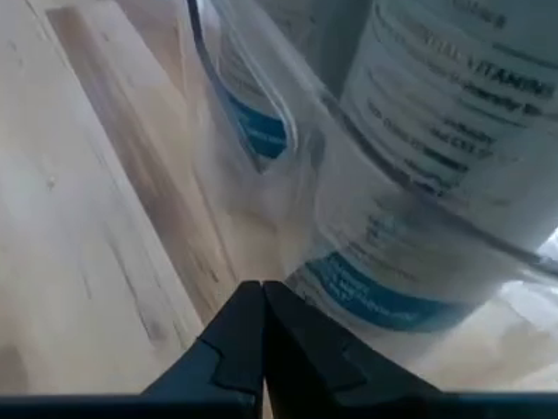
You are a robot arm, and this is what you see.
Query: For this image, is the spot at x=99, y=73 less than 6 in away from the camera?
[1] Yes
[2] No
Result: [2] No
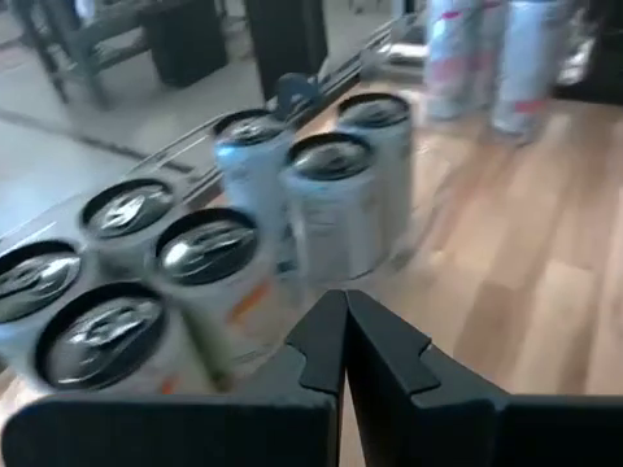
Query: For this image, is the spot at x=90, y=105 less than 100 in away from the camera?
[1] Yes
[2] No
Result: [2] No
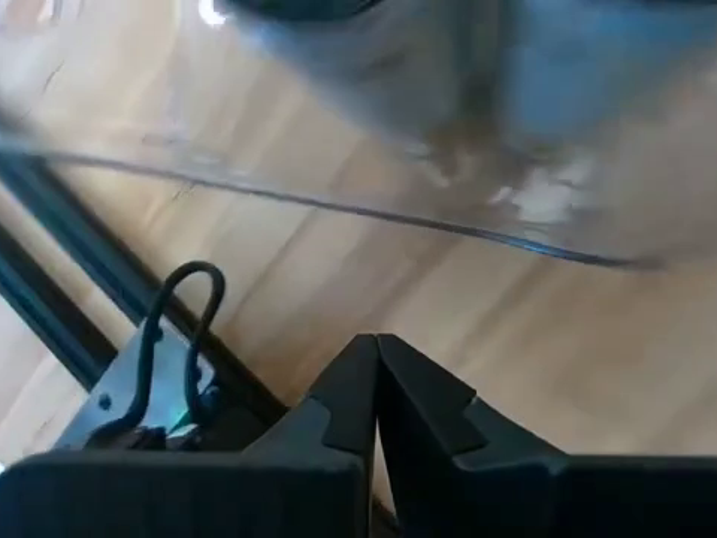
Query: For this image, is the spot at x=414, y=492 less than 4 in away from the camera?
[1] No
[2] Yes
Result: [2] Yes
